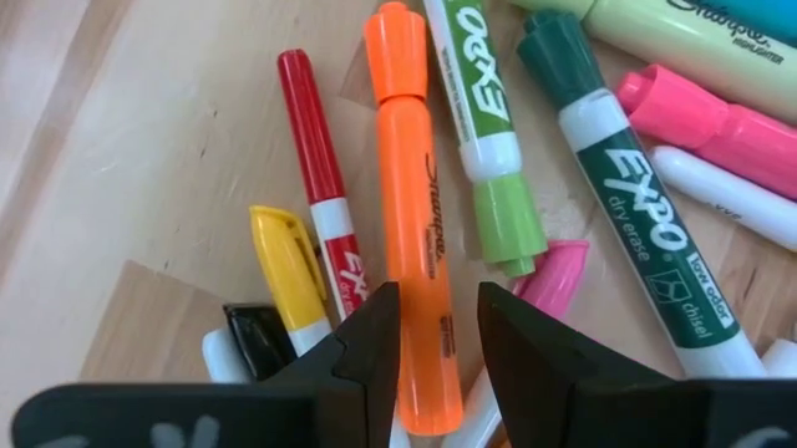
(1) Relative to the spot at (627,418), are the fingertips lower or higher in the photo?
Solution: higher
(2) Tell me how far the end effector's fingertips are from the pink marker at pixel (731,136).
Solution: 3.7 in
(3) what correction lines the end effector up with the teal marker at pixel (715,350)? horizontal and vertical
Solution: right 3.0 in; down 0.5 in
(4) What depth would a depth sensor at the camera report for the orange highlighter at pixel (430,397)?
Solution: 4.2 in
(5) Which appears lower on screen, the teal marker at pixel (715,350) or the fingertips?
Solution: the teal marker at pixel (715,350)
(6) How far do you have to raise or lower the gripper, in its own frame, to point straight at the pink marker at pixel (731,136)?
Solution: up 1.6 in
